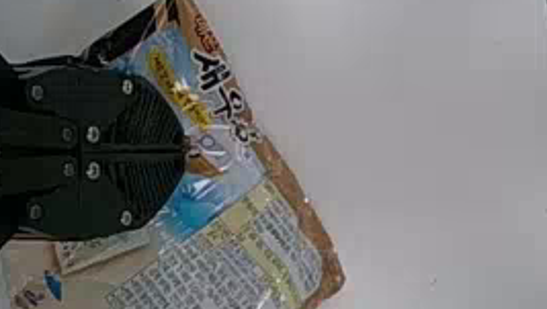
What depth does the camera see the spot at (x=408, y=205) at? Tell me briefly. Roughly 11.2 inches from the viewpoint.
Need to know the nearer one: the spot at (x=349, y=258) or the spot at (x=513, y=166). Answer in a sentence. It looks like the spot at (x=349, y=258) is nearer.
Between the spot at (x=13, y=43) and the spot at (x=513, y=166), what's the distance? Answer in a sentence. It's about 13.4 inches.
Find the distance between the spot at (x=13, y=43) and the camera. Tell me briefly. Depth: 7.7 inches.
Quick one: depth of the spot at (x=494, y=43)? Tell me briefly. Estimated at 13.8 inches.
